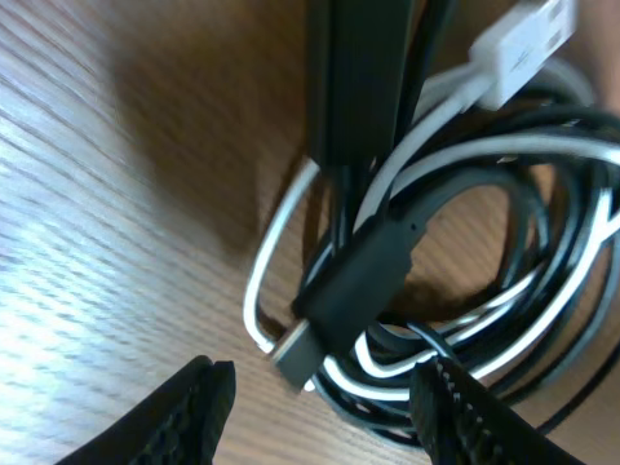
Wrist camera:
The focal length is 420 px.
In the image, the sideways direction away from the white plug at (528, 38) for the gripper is left.
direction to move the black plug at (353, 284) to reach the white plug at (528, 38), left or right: right
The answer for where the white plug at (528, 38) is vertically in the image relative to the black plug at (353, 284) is up.
